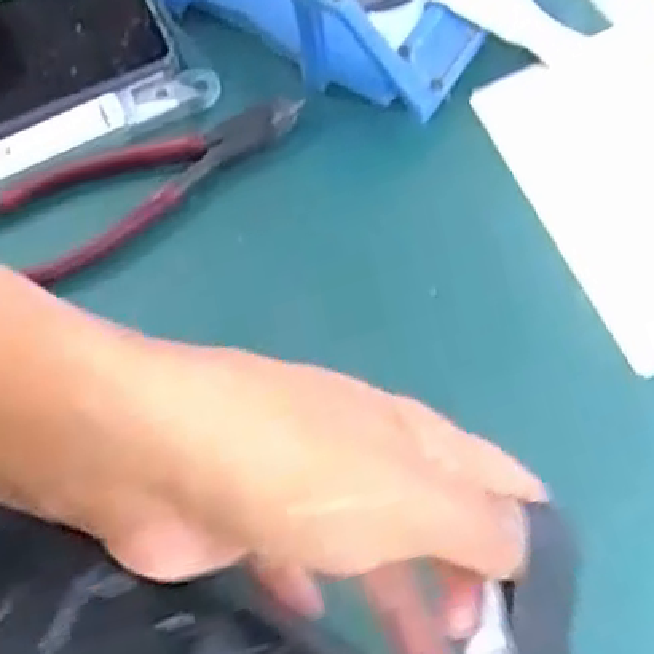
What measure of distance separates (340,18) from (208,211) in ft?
0.334

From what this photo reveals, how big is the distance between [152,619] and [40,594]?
35 mm

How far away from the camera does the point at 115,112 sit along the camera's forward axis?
0.482 meters

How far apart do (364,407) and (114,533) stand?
0.065 metres

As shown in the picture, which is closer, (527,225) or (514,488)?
(514,488)

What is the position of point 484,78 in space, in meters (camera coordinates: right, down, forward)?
(0.073, -0.115, 0.479)

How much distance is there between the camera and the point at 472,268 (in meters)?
0.444

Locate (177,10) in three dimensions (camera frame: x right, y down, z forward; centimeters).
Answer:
(-7.3, -15.6, 49.8)

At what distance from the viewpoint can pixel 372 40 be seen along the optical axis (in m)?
0.434

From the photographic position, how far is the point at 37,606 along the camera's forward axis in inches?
12.60

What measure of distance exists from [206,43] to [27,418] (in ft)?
1.048

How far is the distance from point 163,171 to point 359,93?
9.8cm

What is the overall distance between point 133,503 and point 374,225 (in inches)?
9.62

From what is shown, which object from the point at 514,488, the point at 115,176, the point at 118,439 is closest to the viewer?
the point at 118,439

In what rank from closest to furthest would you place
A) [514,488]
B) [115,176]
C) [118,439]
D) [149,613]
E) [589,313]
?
[118,439] < [514,488] < [149,613] < [589,313] < [115,176]

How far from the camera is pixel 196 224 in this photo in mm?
453

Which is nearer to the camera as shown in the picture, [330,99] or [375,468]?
[375,468]

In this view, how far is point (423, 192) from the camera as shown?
1.505 feet

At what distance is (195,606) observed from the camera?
319 mm

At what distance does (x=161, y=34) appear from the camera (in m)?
0.493

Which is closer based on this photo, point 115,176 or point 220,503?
point 220,503

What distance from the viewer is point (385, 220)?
1.498 ft

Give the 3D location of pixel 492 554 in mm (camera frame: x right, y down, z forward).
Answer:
(40, 54, 261)
